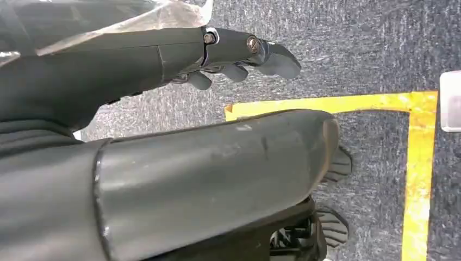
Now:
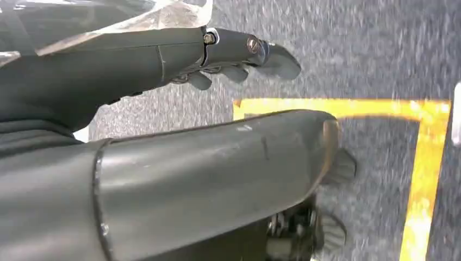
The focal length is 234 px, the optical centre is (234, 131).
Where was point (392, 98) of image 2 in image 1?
[381, 91]
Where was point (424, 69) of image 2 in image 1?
[409, 61]
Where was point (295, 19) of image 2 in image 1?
[278, 20]
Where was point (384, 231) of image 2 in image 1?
[385, 223]
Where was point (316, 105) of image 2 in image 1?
[307, 104]
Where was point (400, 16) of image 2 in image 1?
[381, 10]
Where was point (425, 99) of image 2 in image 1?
[413, 91]
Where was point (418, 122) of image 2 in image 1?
[408, 113]
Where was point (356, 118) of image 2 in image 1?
[347, 114]
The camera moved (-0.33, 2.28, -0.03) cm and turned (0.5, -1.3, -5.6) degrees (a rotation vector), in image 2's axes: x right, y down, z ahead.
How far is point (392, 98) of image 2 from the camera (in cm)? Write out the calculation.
In image 1: (381, 91)
Lens distortion: small
Without the rotation = (381, 91) rotated by (-0.5, 1.3, 5.6) degrees = (391, 108)
Disparity in y = 108 - 98 = 10 px
Pixels from centre = 108 - 131 = -23 px
Depth = (focal length × move down - pixels from centre × move ahead) / disparity = (234 × 2.28 - (-23) × (-0.03)) / 10 = (533.52 - 0.69) / 10 = 532.83 / 10 = 53.3 cm
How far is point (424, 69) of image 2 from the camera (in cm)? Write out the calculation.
In image 1: (409, 61)
Lens distortion: small
Without the rotation = (409, 61) rotated by (-0.5, 1.3, 5.6) degrees = (423, 80)
Disparity in y = 80 - 69 = 11 px
Pixels from centre = 80 - 131 = -51 px
Depth = (focal length × move down - pixels from centre × move ahead) / disparity = (234 × 2.28 - (-51) × (-0.03)) / 11 = (533.52 - 1.53) / 11 = 531.99 / 11 = 48.4 cm
